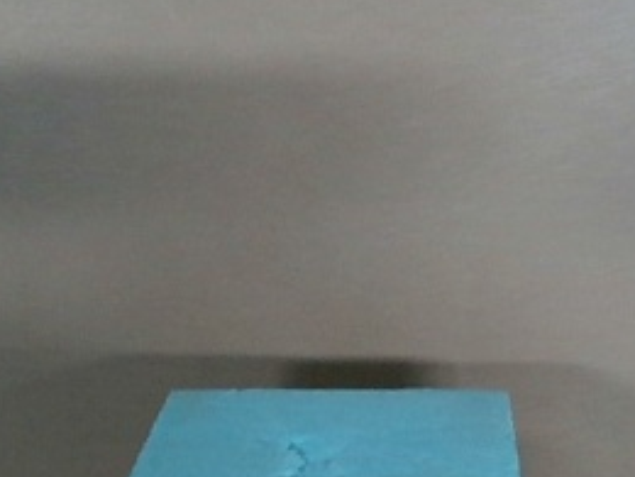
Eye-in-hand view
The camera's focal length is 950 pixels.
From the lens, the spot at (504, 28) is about 18.5 cm away.
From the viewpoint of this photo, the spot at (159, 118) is 19.7 cm away.
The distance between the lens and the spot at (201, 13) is 19.2 cm.
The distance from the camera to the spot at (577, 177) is 18.8 cm.
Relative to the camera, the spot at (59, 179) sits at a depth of 20.2 cm.
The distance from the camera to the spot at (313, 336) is 20.1 cm.
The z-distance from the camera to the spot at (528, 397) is 19.7 cm.
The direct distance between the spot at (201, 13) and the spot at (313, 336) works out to 7.0 cm.
